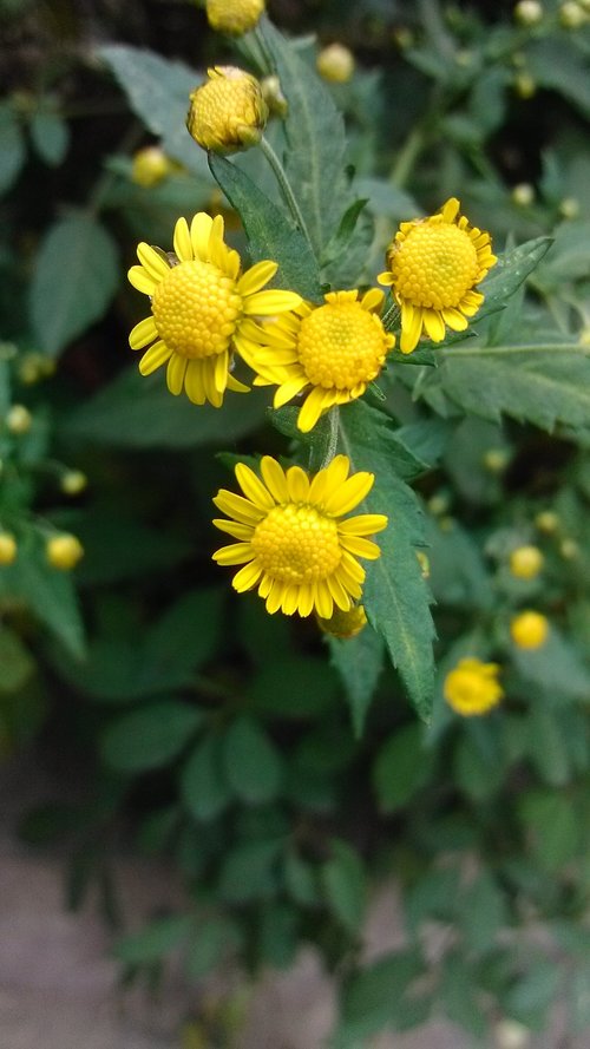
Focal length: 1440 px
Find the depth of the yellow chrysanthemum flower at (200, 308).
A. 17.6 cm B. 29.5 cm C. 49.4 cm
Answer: A. 17.6 cm
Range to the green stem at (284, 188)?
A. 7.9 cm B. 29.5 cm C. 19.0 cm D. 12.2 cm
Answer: C. 19.0 cm
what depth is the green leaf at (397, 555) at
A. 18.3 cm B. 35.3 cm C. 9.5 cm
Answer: A. 18.3 cm
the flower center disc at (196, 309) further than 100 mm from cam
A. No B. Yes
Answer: B. Yes
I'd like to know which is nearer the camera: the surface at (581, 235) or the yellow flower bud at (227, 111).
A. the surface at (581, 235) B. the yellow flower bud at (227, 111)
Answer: B. the yellow flower bud at (227, 111)
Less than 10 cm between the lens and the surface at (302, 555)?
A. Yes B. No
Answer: B. No
